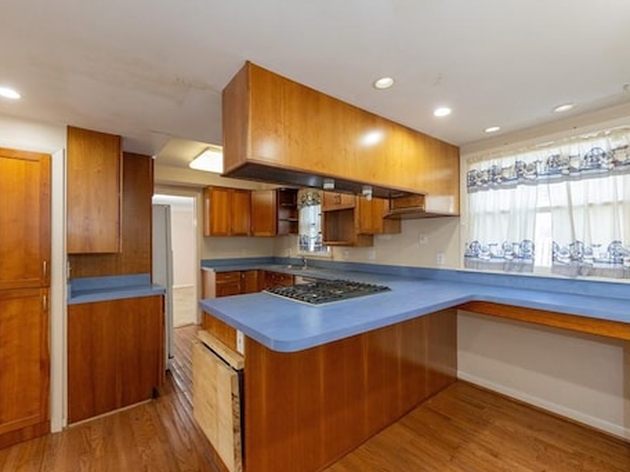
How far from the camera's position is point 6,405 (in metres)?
2.02

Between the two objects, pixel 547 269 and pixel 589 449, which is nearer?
pixel 589 449

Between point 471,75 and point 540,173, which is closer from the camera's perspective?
point 471,75

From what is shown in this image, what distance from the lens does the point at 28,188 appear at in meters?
2.15

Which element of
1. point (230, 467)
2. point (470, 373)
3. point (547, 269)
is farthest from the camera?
point (470, 373)

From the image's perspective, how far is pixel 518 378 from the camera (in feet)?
8.90

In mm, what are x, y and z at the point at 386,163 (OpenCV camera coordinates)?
(504, -518, 2308)

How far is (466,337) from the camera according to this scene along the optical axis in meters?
3.08

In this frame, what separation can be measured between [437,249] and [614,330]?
4.90 ft

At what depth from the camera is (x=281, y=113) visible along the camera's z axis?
1667mm

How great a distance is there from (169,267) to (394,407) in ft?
8.37

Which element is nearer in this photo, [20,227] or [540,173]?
[20,227]

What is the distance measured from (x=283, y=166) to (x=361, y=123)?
0.76m

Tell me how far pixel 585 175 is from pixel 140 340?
3.68 metres

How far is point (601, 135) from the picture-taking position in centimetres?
228

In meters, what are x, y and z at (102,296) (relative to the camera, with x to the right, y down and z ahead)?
(-1.75, 0.50, 2.51)

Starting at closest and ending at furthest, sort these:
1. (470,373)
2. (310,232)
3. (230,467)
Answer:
(230,467)
(470,373)
(310,232)

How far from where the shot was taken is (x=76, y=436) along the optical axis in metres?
2.15

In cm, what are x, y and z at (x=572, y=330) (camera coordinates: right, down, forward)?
(175, 65, 220)

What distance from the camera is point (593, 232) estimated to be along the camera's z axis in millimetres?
2309

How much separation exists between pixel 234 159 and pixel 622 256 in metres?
2.58

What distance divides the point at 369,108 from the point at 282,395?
185 centimetres

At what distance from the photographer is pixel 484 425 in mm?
2351
